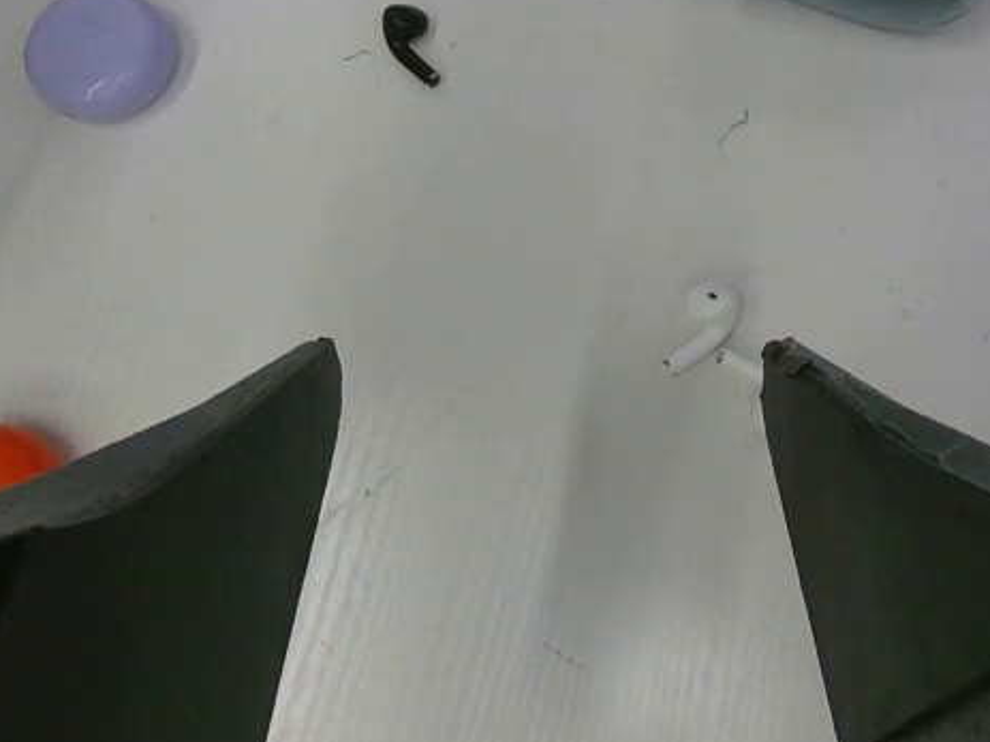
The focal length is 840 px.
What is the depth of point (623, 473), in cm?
25.5
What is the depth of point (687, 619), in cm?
24.3
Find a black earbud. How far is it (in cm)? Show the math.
Location: (405, 24)
Endpoints: (402, 5), (415, 74)
Size in pixels = sqrt((415 - 402)^2 + (74 - 5)^2) = 70 px
Actual size: about 2.5 cm
Distance from the camera = focal length * actual size / size in pixels = 840 * 2.5 / 70 = 30.0 cm
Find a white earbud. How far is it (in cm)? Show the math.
Location: (715, 304)
Endpoints: (691, 366), (721, 284)
Size in pixels = sqrt((721 - 691)^2 + (366 - 284)^2) = 87 px
Actual size: about 2.8 cm
Distance from the camera = focal length * actual size / size in pixels = 840 * 2.8 / 87 = 27.0 cm
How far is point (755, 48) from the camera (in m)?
0.294
